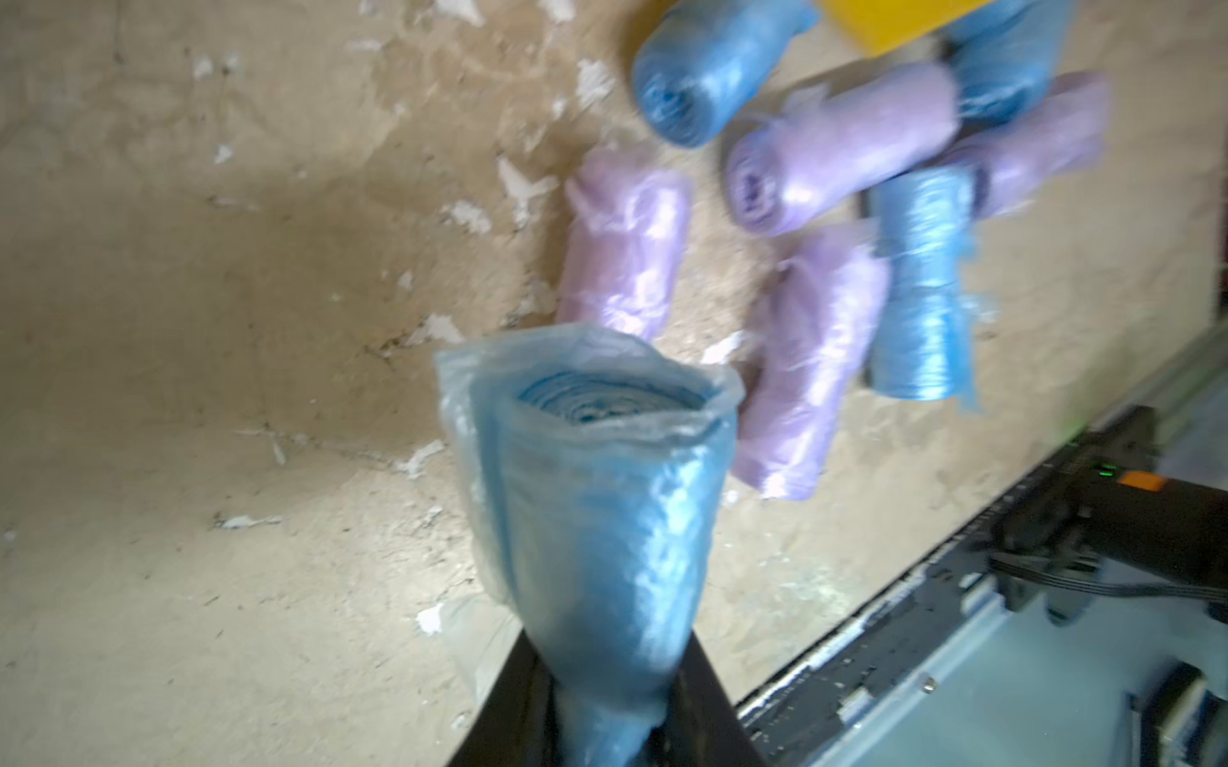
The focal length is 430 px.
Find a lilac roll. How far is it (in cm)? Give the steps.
Pixel: (629, 198)
Opposite edges: (570, 231), (684, 249)
Size in the image = √((684 − 570)² + (249 − 231)²) = 115 px
Physical size ≈ 3.7 cm
Depth = focal length × physical size ÷ size in the image = 430 × 3.7 ÷ 115 = 13.8 cm
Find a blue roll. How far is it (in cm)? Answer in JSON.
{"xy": [714, 49], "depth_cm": 13.1}
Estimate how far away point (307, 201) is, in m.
0.127
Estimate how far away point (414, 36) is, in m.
0.132
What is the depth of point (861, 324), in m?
0.174
